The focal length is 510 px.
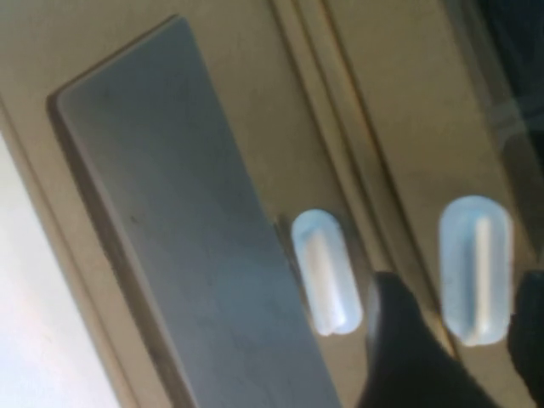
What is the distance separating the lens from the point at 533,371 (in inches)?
4.31

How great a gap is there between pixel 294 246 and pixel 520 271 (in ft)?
0.19

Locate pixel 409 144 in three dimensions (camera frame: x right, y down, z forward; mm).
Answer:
(36, -16, 128)

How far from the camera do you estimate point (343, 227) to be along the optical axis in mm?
143

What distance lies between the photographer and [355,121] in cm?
13.3

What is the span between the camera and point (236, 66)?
0.14 metres

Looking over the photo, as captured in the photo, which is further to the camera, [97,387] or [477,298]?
[97,387]

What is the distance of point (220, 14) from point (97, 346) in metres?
0.15

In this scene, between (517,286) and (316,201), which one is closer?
(517,286)

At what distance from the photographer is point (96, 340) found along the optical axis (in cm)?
21.7

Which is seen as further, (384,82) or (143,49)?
(143,49)

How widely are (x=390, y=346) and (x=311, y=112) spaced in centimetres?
7.5

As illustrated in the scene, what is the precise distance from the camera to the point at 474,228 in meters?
0.12

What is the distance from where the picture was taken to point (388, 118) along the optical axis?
0.13 metres

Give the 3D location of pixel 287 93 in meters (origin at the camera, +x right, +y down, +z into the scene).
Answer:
(0.006, -0.032, 0.140)

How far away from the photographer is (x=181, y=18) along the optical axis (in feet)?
0.49

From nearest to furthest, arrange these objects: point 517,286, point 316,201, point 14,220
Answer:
1. point 517,286
2. point 316,201
3. point 14,220

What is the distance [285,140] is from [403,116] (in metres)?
0.03

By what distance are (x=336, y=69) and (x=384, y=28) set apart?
0.59 inches

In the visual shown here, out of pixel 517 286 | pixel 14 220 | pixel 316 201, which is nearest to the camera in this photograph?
pixel 517 286

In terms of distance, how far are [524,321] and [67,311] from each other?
179mm

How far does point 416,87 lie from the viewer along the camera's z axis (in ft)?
0.41

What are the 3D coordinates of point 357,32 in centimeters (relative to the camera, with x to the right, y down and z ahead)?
(2.3, -4.3, 12.6)
